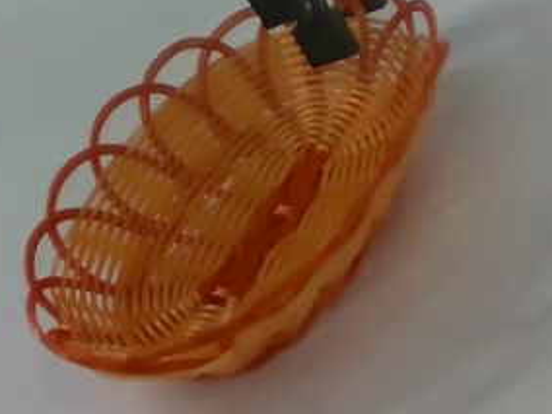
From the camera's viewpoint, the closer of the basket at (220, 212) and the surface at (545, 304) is the surface at (545, 304).
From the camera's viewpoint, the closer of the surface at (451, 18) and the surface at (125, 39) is the surface at (451, 18).
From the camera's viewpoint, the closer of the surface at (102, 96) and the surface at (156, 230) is the surface at (156, 230).
